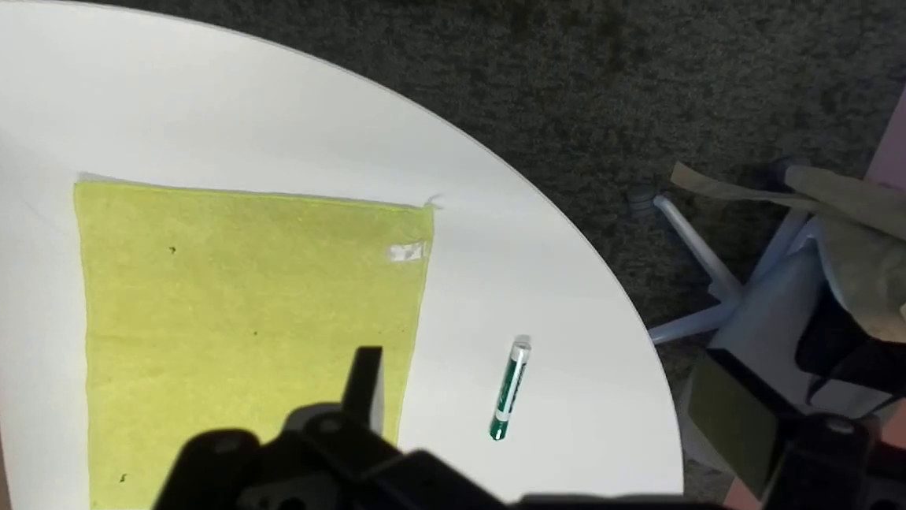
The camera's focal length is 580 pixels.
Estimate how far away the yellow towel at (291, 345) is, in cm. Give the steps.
Physical size: about 32.0 cm
Opposite edges: (86, 345), (413, 345)
Size in the image = 413 - 86 = 327 px
Depth = focal length * physical size / size in the image = 580 * 32.0 / 327 = 56.8 cm
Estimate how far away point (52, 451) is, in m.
0.60
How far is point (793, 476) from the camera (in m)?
0.09
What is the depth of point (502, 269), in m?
0.59
